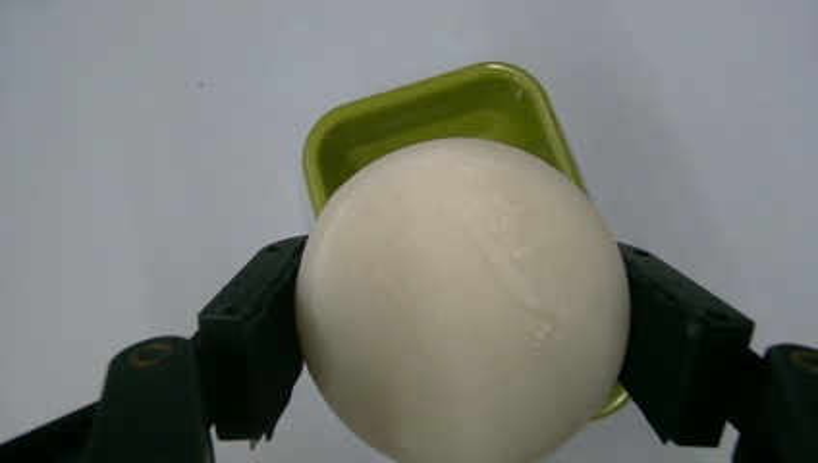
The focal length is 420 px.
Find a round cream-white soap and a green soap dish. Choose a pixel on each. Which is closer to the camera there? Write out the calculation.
Round cream-white soap: pixel (463, 298), depth ~ 7.2 cm
Green soap dish: pixel (435, 108), depth ~ 15.8 cm
Depths: 7.2 < 15.8
Closer to the camera: round cream-white soap
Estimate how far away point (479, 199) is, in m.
0.074
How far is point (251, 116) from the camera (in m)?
0.192
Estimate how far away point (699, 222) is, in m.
0.171
